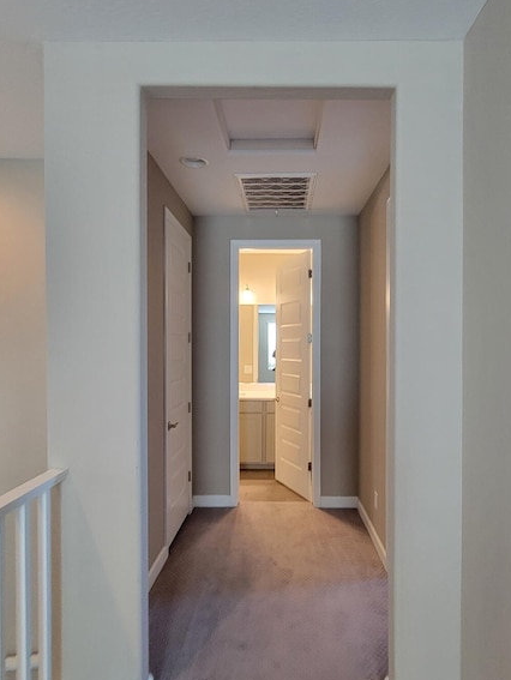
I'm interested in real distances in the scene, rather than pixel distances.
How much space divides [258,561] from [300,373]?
5.52 ft

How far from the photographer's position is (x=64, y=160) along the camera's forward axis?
6.03 ft

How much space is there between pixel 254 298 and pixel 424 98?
173 inches

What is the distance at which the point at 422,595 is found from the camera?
1.70 meters

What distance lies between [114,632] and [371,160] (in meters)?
2.56

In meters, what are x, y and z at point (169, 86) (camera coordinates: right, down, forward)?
(-0.30, -0.89, 1.83)

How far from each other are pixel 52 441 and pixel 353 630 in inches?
64.1

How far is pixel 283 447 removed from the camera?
4.69 m

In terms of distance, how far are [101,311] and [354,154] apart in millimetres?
1670

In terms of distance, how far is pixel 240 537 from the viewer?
11.5 ft

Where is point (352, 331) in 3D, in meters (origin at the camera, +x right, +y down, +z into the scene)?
(0.82, -0.07, 4.16)

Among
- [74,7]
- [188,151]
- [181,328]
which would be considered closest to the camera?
[74,7]

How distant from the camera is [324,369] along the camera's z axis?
415cm

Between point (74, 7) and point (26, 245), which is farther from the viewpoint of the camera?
point (26, 245)

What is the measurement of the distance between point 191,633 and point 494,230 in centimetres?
217

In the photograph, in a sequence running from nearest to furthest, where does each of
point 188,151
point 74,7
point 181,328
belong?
point 74,7 → point 188,151 → point 181,328

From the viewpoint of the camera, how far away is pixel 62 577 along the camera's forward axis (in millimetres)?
1796

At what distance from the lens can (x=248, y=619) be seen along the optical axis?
2.45m

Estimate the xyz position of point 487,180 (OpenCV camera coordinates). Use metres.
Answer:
(0.72, -0.49, 1.51)

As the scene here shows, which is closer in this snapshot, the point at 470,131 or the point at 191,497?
the point at 470,131

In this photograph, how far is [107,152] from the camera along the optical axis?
5.99ft

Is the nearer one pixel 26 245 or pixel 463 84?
pixel 463 84

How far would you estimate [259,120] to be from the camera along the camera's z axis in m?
2.48
